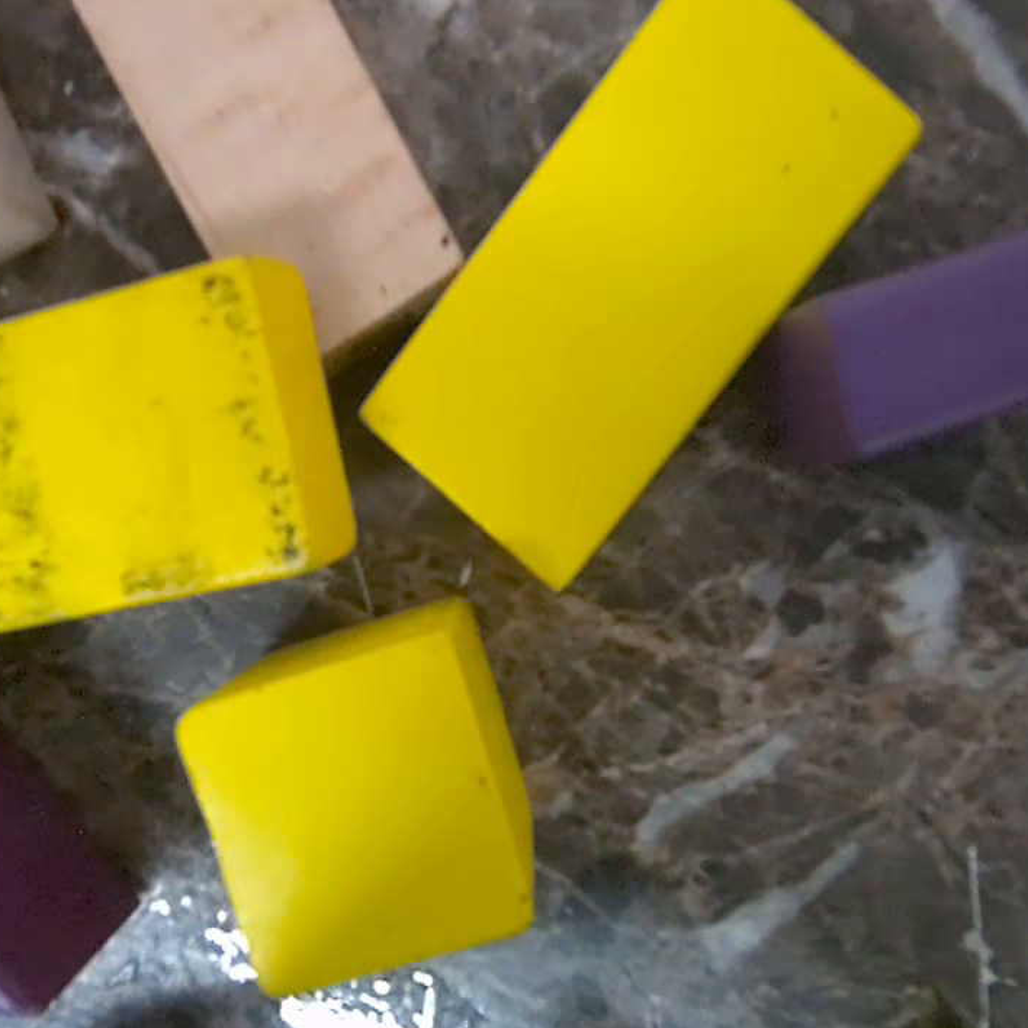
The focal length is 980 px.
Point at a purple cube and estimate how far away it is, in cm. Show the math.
Position in the image: (956, 340)
Edge pixels: (947, 259), (998, 413)
Size in pixels = √((998 − 947)² + (413 − 259)²) = 162 px
Physical size ≈ 1.4 cm
Depth = focal length × physical size / size in pixels = 980 × 1.4 / 162 = 8.5 cm
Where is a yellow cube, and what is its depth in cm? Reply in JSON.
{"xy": [356, 776], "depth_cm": 9.8}
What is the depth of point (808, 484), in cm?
12.1
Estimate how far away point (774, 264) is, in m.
0.105
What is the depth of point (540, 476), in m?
0.109
